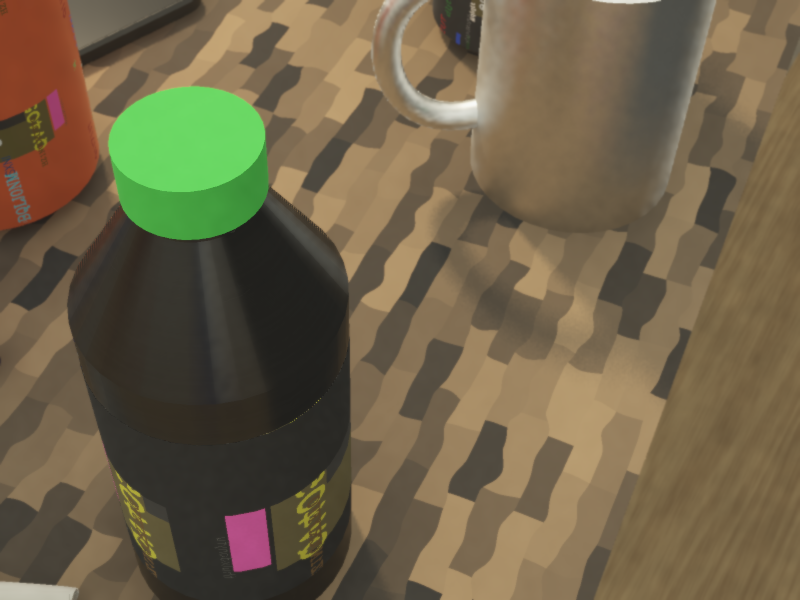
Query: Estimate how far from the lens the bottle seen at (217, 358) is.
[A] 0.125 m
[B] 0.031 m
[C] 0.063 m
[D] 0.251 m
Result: [D]
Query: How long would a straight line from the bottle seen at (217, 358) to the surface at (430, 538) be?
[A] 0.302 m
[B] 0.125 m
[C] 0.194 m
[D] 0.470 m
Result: [B]
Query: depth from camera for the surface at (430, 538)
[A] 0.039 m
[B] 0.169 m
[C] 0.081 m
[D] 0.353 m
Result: [D]
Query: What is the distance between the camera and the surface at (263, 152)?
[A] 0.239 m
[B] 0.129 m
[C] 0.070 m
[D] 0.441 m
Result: [A]
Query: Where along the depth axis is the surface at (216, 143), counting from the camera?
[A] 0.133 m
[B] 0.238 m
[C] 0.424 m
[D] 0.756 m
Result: [B]
